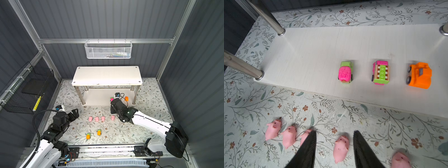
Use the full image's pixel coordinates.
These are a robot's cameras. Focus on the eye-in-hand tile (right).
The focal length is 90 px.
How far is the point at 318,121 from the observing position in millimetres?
262

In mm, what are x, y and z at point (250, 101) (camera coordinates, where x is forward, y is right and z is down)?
(335, -306, 60)

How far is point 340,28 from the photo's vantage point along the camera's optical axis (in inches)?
10.77

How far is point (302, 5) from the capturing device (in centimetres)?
48.9

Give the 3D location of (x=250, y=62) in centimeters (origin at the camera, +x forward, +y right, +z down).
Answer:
(41.0, -37.9, -9.0)

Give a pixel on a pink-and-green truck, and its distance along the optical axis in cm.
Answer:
(381, 73), 16.9 cm

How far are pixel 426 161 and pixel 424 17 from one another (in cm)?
37.7

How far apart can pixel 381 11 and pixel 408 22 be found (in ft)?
0.337

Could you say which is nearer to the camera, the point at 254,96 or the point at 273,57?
the point at 273,57

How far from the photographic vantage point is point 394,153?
0.206 meters

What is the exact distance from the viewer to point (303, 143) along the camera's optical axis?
0.251 feet

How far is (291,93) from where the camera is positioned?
0.312 metres

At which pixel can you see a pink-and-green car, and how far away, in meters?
(345,73), 0.183 meters

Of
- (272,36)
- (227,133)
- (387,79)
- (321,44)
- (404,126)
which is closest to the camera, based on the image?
(387,79)

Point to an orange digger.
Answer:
(419, 75)

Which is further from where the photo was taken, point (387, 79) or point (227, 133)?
point (227, 133)

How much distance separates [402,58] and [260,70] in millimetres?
372

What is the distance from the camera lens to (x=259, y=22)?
1.665 ft

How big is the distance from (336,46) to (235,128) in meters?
0.410

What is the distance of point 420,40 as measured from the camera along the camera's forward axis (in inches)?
8.23
